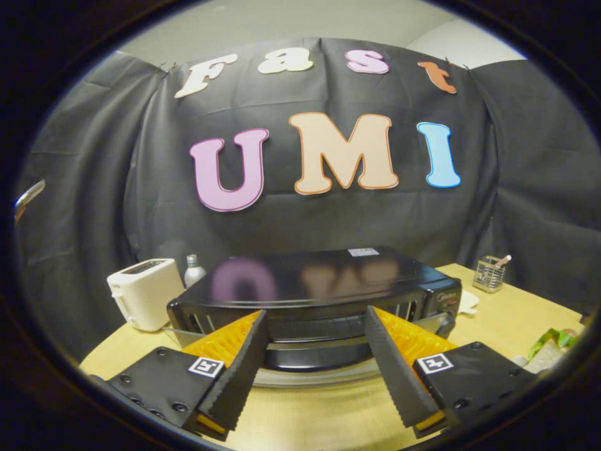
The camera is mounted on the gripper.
- From the camera, how far is pixel (411,148), in millimetres? Roughly is fine.
- about 604 millimetres
- Between the small bottle at (193,269) and pixel (422,181), which is further from where the shot was taken?
- pixel (422,181)
- distance pixel (422,181) and the small bottle at (193,269)
(Unit: millimetres) Roughly is fine.
- about 771 millimetres
- How much distance separates the camera from pixel (188,205), in millimetres? Roughly is fine.
- about 661 millimetres
- What's the range from the camera to pixel (344,315), in millimetres? Roughly is fine.
- about 163 millimetres
- What's the range from the camera to pixel (489,224), in millimetres? Roughly is fine.
- about 668 millimetres
